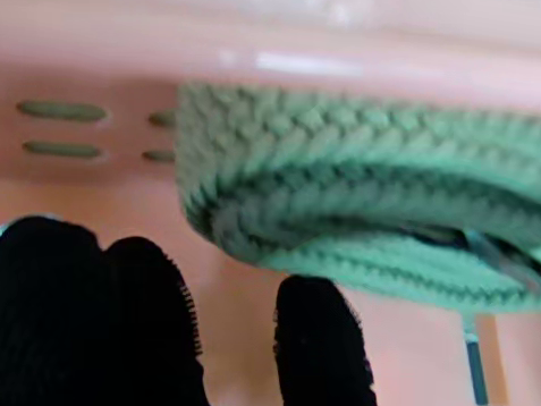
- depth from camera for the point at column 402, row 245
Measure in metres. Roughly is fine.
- 0.12 m
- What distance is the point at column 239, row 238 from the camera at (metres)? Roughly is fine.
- 0.11 m
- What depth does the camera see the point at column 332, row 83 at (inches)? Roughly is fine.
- 2 in
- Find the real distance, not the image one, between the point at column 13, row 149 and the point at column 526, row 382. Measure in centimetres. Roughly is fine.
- 15 cm
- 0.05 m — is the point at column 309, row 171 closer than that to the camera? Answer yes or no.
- no
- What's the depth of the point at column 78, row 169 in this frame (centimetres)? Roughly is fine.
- 16 cm
